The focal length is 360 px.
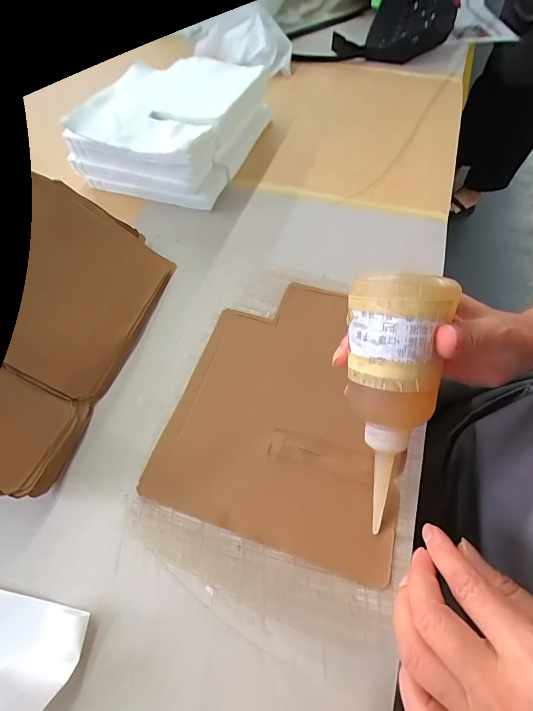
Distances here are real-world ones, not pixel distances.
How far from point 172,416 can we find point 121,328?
0.108 m

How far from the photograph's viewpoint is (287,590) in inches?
9.86

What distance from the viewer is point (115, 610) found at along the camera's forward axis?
247 mm

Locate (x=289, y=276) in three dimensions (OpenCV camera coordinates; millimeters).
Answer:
(25, -85, 394)

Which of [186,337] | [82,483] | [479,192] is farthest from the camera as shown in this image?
[479,192]

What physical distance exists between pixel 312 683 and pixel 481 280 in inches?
67.19

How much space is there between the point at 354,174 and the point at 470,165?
82.7 centimetres

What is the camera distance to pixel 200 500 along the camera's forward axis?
281 mm

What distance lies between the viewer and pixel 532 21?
3.119 ft

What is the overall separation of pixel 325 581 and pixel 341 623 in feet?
0.082

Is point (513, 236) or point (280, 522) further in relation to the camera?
point (513, 236)

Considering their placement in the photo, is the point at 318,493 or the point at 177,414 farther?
the point at 177,414

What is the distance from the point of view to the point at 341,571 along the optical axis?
25.4 cm

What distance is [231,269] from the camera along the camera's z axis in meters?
0.402

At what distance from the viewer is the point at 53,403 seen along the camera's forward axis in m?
0.300

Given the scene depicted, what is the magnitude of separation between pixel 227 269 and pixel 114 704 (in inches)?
14.17

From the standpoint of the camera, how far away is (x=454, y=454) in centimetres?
33.7

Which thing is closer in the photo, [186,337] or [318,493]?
[318,493]

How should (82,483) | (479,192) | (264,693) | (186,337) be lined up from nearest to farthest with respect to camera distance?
(264,693) → (82,483) → (186,337) → (479,192)

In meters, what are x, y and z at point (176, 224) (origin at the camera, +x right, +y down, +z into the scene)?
(-0.108, -0.157, 0.438)

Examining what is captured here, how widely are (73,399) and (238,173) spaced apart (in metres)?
0.341

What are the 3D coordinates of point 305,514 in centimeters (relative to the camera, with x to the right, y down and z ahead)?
(2.9, 11.9, 27.4)

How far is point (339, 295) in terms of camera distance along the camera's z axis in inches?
14.93
